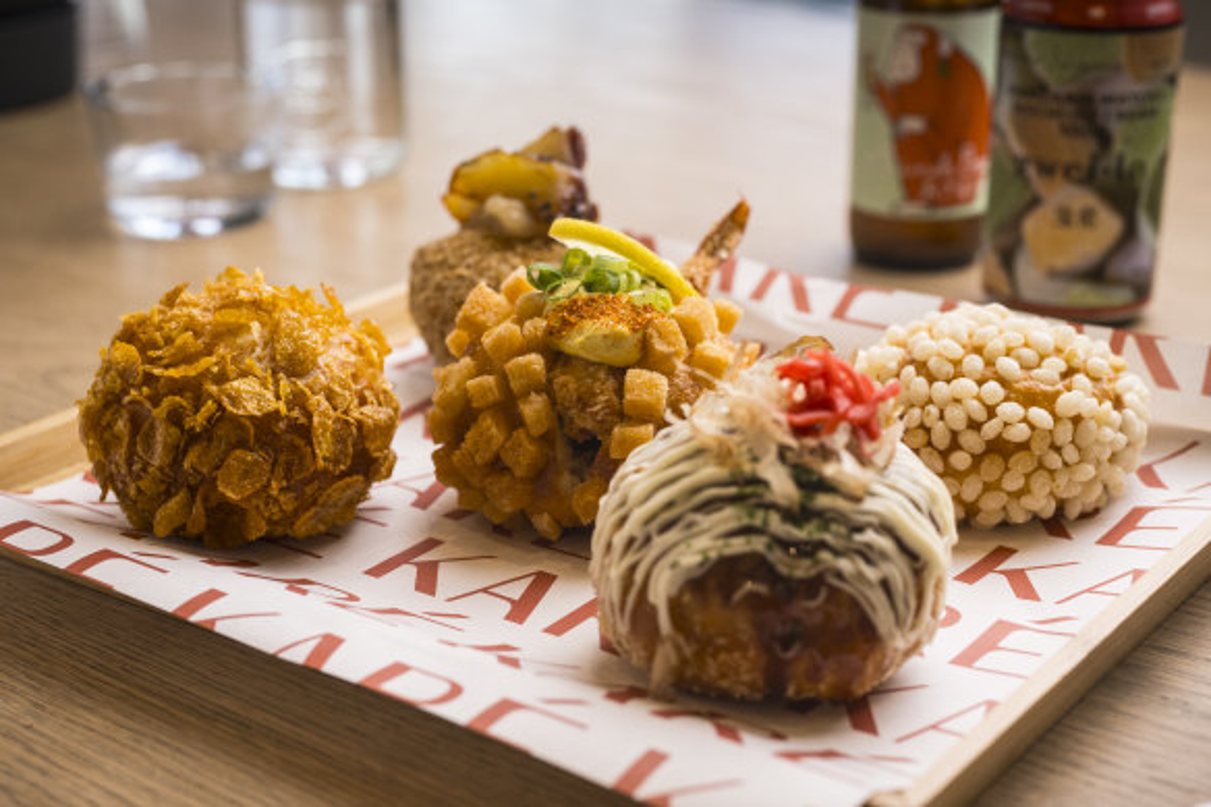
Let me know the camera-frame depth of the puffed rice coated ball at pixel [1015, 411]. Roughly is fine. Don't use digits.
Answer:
Six hundred ninety-seven millimetres
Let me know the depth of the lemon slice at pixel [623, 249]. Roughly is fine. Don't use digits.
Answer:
Seven hundred fourteen millimetres
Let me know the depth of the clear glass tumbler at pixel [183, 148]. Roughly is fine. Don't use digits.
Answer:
One thousand twenty-four millimetres
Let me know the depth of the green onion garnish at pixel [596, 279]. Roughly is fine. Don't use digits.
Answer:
Seven hundred five millimetres
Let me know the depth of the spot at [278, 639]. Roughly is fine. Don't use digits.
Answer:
Six hundred eighteen millimetres
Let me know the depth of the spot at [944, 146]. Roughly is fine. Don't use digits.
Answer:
Nine hundred one millimetres
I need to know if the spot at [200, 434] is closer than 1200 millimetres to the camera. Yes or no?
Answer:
Yes
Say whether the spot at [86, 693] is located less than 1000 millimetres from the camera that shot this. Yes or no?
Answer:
Yes
